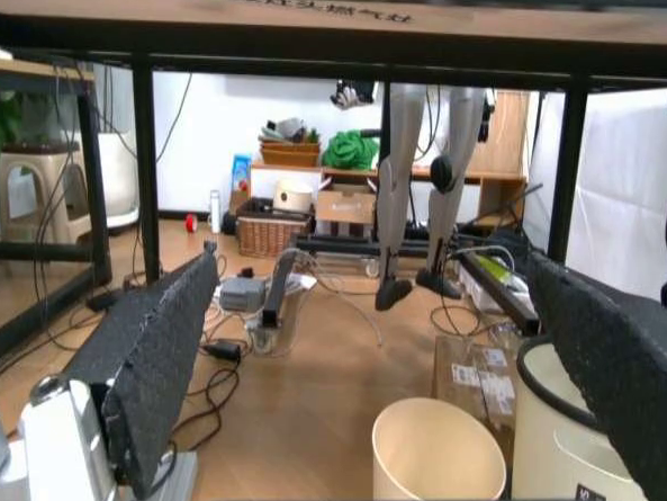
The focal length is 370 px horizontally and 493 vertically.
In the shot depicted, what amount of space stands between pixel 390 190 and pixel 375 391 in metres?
0.497

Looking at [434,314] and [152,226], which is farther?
[434,314]

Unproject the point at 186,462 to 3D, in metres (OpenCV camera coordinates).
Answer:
(-0.353, 0.381, 0.868)

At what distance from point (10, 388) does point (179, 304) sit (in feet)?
4.696

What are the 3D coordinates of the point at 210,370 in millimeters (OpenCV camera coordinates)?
(-419, 309, 1247)

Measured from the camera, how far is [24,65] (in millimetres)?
1237

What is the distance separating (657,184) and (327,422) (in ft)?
4.669

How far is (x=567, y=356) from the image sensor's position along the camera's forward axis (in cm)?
10.3

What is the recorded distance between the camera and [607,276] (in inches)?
62.33

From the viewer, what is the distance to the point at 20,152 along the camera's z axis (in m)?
1.861

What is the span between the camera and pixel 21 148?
1870mm

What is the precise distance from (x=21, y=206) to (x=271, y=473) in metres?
2.142

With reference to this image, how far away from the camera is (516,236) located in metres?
2.225

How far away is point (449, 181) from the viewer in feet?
4.146

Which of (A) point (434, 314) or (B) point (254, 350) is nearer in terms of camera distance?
(B) point (254, 350)

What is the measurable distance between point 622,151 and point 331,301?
136.6 cm

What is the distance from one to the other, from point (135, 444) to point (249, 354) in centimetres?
132.4

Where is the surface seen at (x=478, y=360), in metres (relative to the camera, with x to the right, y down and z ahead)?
(0.381, 0.216, 0.947)

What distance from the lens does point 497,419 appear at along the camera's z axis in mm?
768

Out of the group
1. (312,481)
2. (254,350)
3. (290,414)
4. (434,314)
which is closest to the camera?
(312,481)

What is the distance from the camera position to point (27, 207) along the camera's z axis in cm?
214.5

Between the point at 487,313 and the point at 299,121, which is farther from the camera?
the point at 299,121

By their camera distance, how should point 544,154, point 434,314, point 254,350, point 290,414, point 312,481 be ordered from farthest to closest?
point 544,154
point 434,314
point 254,350
point 290,414
point 312,481
